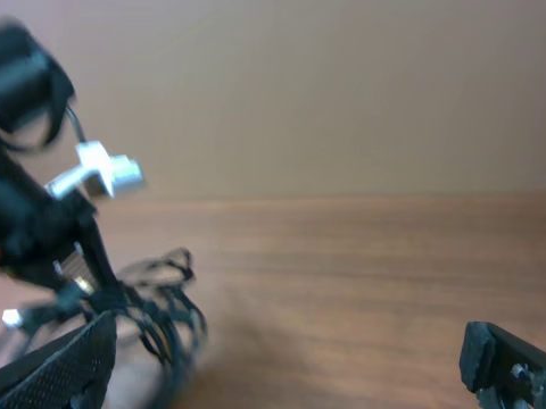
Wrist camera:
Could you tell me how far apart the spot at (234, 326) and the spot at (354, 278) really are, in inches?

5.7 in

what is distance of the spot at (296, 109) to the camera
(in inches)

23.8 in

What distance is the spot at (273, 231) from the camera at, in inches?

22.5 in

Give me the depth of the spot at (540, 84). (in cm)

47.5 cm

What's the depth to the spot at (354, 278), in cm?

42.4 cm

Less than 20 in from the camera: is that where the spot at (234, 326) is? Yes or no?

yes

